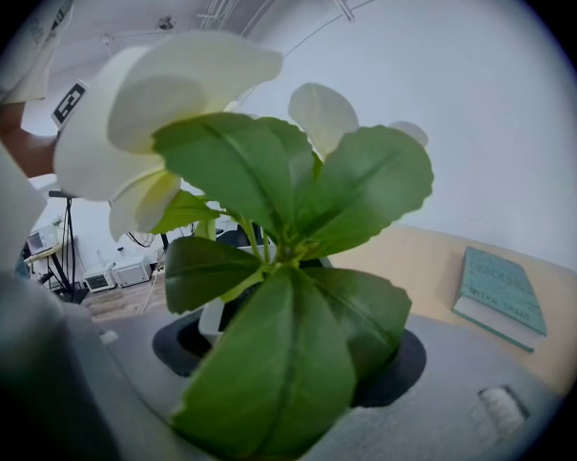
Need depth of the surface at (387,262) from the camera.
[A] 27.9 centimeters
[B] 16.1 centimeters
[A] 27.9 centimeters
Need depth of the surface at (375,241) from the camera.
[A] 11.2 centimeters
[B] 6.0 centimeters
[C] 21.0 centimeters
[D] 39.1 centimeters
[D] 39.1 centimeters
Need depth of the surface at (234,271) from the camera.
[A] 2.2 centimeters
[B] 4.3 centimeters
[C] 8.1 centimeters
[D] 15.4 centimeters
[C] 8.1 centimeters
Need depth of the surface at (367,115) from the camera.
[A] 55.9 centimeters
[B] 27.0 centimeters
[A] 55.9 centimeters
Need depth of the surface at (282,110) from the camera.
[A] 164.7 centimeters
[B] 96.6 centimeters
[B] 96.6 centimeters
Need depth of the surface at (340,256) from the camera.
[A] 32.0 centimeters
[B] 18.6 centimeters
[A] 32.0 centimeters
